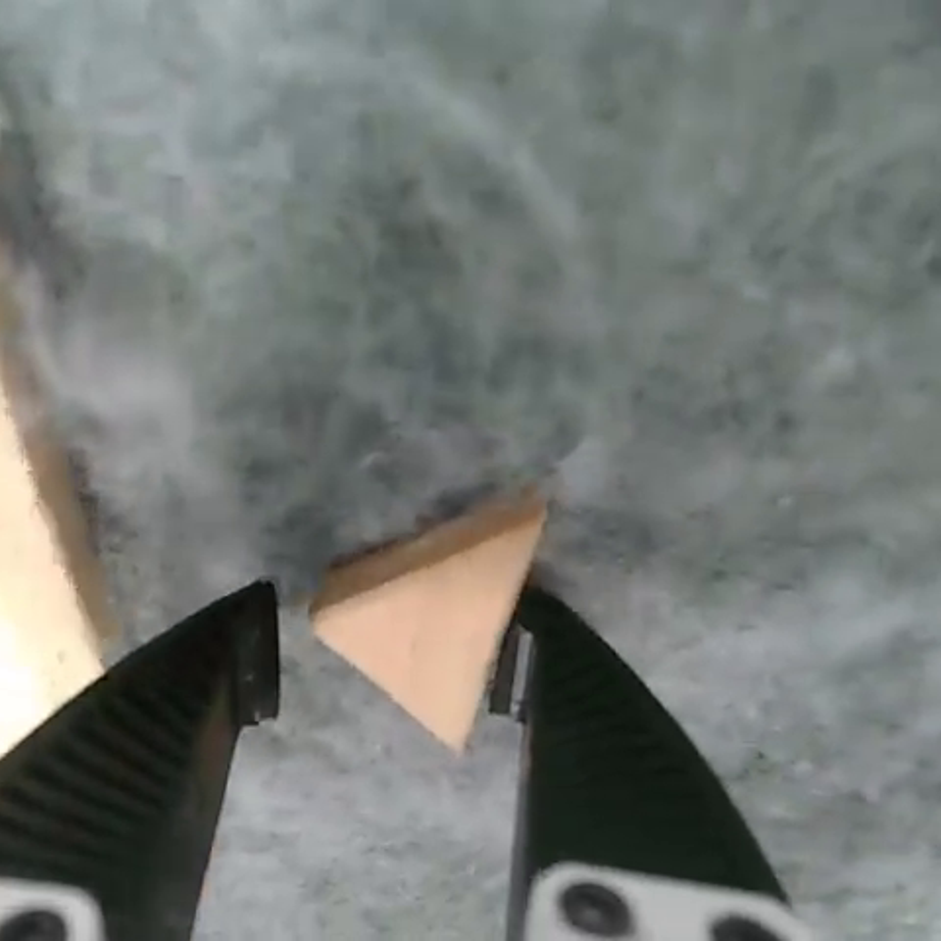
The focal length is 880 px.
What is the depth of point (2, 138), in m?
0.083
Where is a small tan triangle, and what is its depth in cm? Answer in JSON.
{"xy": [414, 612], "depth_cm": 10.8}
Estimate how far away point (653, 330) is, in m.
0.092
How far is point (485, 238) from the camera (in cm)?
8.7
